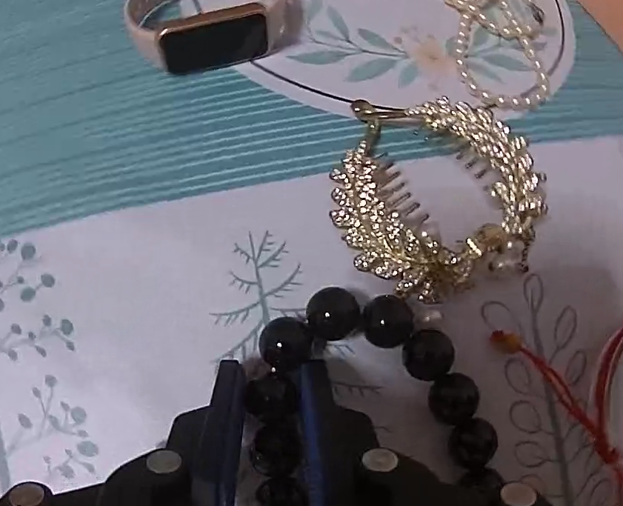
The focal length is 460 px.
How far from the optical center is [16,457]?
11.6 cm

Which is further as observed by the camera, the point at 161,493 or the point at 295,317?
the point at 295,317

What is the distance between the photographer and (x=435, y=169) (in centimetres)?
15.5

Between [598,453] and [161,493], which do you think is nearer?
[161,493]

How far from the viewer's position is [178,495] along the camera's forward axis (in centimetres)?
7.1

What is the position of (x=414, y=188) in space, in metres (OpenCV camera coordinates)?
(0.035, -0.022, 0.152)

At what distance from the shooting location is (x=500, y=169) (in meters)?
0.140

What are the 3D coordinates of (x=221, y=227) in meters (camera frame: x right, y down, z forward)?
(-0.029, -0.008, 0.145)

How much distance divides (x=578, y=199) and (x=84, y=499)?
182 mm

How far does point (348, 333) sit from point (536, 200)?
0.076 m

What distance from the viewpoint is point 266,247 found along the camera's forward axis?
0.143m

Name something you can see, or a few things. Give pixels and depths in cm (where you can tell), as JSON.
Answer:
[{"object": "pink smartwatch", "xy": [212, 21], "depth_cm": 14.5}, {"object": "black bead bracelet", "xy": [453, 399]}, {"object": "gold leaf hair comb", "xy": [383, 229], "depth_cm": 13.9}, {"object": "red cord bracelet", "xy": [609, 358]}]

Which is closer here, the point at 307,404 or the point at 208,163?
the point at 307,404

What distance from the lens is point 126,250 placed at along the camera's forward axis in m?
0.141

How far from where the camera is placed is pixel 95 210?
0.145 m

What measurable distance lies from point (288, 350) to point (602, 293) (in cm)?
11.7

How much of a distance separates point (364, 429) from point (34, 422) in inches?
4.20

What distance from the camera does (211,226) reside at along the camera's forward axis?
0.475 feet
